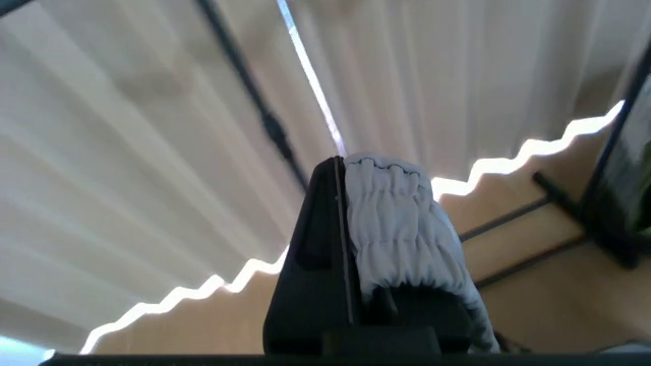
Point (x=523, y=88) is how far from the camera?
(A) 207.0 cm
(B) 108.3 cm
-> B
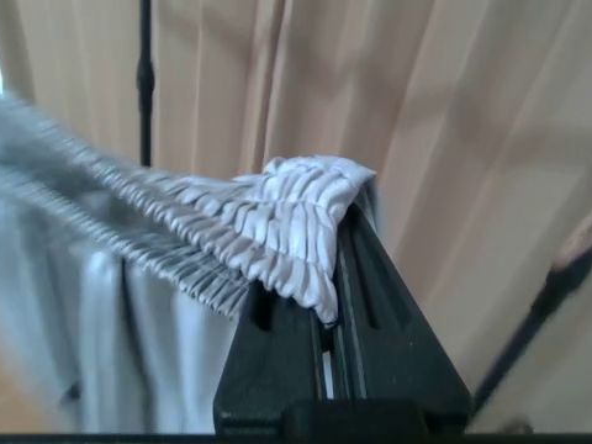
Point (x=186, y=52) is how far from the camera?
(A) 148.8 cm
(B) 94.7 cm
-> B
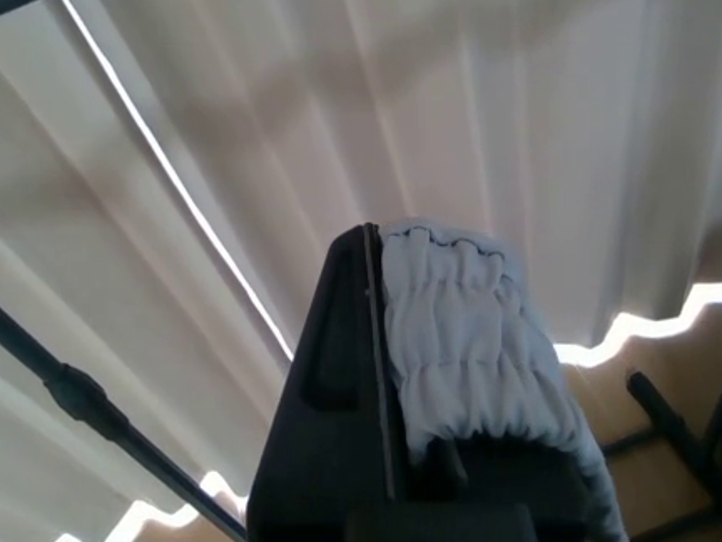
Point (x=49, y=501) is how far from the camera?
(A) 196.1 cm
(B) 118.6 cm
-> B
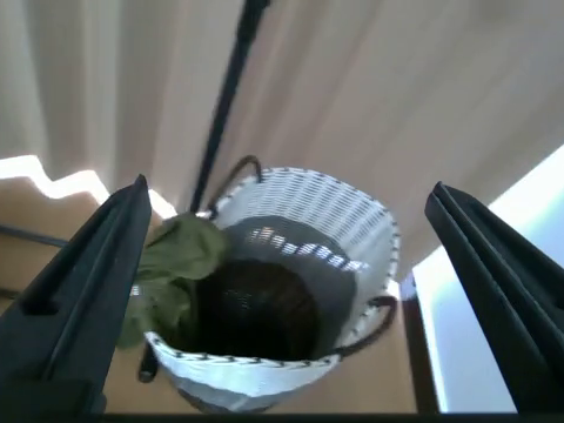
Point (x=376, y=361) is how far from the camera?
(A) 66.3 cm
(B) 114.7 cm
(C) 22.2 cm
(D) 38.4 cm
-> B
